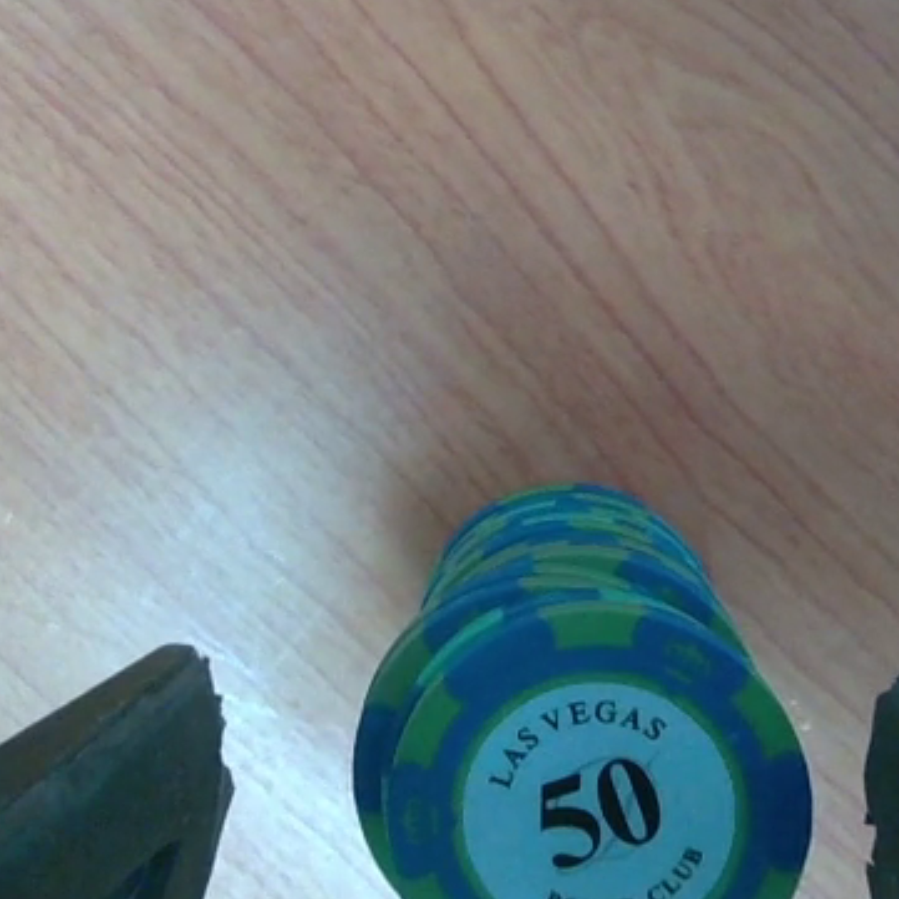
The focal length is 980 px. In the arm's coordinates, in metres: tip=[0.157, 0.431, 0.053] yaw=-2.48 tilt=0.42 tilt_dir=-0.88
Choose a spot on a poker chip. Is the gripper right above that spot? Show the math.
Poker chip: pixel (583, 793)
Going straight down, the gripper lands at: (555, 715)
Error right in the image ≈ 0.003 m
Error up in the image ≈ -0.002 m
Image right, in the arm's axes = (cos(yaw), sin(yaw)) = (cos(-2.48), sin(-2.48)) = (-0.789, -0.614)
Image up, in the arm's axes = (-sin(yaw), cos(yaw)) = (0.614, -0.789)
Move = error right * image right + error up * image up = 0.003 * (-0.789, -0.614) + (-0.002) * (0.614, -0.789) = (-0.004, 0.000) m
Goal = tip + move = (0.157, 0.431) + (-0.004, 0.000) = (0.153, 0.431) m
Distance to move = sqrt((-0.004)^2 + 0.000^2) = 0.004 m
Lined up (within 0.02 m)? 0.004 < 0.02, so yes
